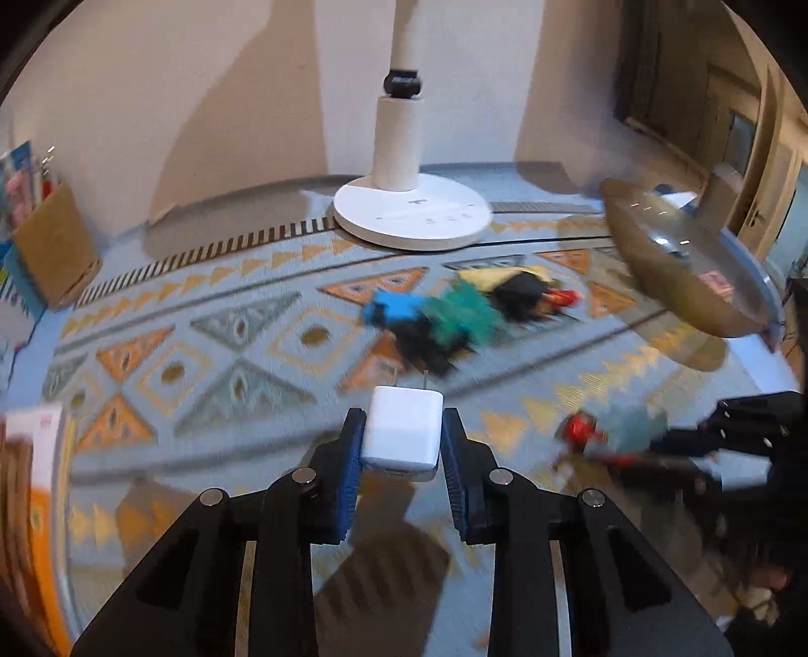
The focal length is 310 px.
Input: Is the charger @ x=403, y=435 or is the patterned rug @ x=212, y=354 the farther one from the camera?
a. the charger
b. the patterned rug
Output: b
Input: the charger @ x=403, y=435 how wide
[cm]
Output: 2.5 centimetres
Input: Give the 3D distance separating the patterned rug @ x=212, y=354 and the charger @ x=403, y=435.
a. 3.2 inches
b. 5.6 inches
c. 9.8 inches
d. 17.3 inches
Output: b
